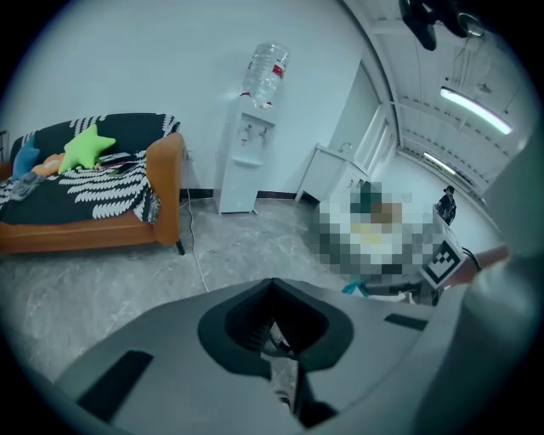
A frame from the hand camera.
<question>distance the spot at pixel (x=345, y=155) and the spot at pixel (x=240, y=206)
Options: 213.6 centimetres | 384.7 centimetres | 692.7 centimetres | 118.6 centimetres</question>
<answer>118.6 centimetres</answer>
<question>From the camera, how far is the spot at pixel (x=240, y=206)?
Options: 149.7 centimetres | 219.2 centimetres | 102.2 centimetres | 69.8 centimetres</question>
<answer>102.2 centimetres</answer>
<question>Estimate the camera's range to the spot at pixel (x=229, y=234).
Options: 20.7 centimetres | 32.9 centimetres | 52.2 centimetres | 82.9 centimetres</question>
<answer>82.9 centimetres</answer>
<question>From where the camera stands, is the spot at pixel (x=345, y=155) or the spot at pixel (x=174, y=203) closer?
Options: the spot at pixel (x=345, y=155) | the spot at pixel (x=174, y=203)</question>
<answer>the spot at pixel (x=174, y=203)</answer>
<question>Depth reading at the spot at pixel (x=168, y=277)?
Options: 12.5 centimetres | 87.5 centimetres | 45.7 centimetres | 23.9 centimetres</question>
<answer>45.7 centimetres</answer>
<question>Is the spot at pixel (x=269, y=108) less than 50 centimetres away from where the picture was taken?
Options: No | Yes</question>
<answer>No</answer>
